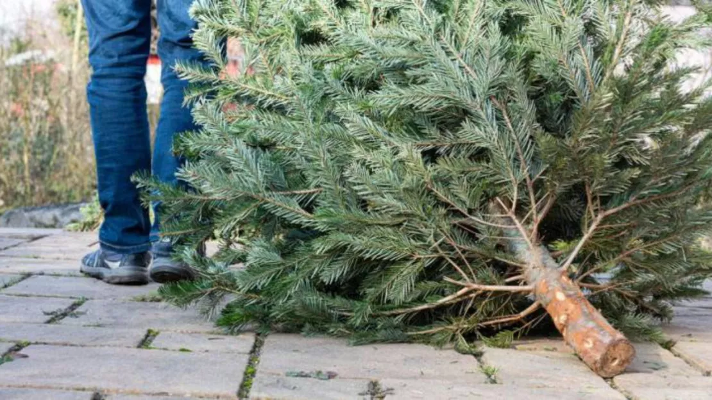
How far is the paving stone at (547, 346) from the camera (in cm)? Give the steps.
Endpoints: (513, 345), (572, 350)
True size ≈ 17.5 cm
Apparent size = √((572 − 513)² + (350 − 345)²) = 59 px
Focal length ≈ 950 px
Distance = focal length × true size ÷ apparent size = 950 × 17.5 ÷ 59 = 281.8 cm
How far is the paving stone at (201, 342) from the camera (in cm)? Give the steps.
Endpoints: (152, 340), (252, 344)
True size ≈ 28.9 cm
Apparent size = √((252 − 152)² + (344 − 340)²) = 100 px
Distance = focal length × true size ÷ apparent size = 950 × 28.9 ÷ 100 = 274.6 cm
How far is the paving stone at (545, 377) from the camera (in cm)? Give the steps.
Endpoints: (484, 350), (625, 399)
True size ≈ 39.5 cm
Apparent size = √((625 − 484)² + (399 − 350)²) = 149 px
Distance = focal length × true size ÷ apparent size = 950 × 39.5 ÷ 149 = 251.8 cm
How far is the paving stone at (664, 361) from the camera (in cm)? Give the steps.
Endpoints: (626, 369), (702, 374)
True size ≈ 21.1 cm
Apparent size = √((702 − 626)² + (374 − 369)²) = 76 px
Distance = focal length × true size ÷ apparent size = 950 × 21.1 ÷ 76 = 263.8 cm
